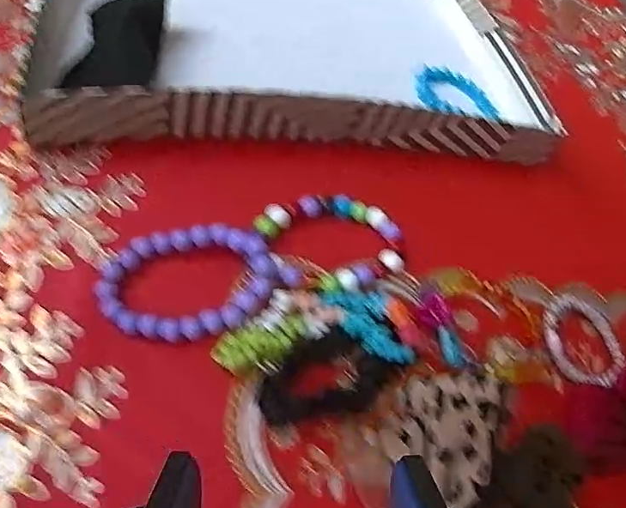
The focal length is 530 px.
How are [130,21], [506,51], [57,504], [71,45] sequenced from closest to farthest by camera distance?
[57,504] < [130,21] < [71,45] < [506,51]

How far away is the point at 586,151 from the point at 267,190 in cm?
27.2

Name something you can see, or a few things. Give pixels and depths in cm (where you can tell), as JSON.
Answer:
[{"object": "purple bracelet", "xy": [179, 289]}, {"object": "brown scrunchie", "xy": [539, 479], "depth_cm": 19.8}, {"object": "striped box", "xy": [282, 121], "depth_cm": 27.8}, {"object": "blue bead bracelet", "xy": [450, 91]}, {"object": "leopard-print scrunchie", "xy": [450, 427], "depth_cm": 17.9}, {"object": "multicolour bracelet", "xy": [344, 208]}]

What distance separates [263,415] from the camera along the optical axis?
0.681 feet

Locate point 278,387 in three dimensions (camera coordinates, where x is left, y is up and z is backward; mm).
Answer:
(14, -53, -206)

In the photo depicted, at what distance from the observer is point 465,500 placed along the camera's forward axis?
17.6 centimetres

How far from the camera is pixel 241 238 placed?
0.236 metres

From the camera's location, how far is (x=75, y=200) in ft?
0.799

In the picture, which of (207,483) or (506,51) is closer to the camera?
(207,483)

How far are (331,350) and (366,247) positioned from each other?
0.215 feet

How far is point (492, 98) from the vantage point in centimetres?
37.9

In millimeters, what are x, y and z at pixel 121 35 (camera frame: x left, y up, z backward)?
(104, 126, -266)

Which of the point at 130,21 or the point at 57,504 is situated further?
the point at 130,21

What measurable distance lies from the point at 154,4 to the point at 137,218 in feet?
0.490

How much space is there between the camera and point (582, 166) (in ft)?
1.212

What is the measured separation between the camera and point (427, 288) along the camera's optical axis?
10.32 inches

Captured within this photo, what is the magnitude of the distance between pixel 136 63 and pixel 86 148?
0.174 ft

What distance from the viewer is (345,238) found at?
10.49 inches
